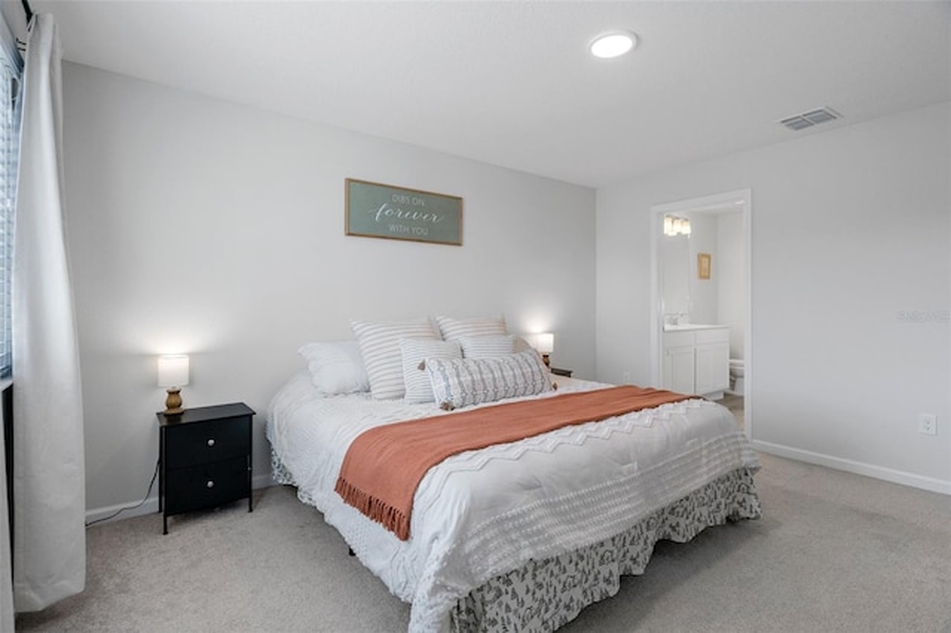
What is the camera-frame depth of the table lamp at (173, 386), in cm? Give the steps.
Edges: (173, 354), (173, 414)
True span parallel to the image plane ≈ 32.2 cm
Span in pixels = 414 - 354 = 60 px
Focal length ≈ 490 px
Depth = focal length * true span / span in pixels = 490 * 32.2 / 60 = 263.0 cm
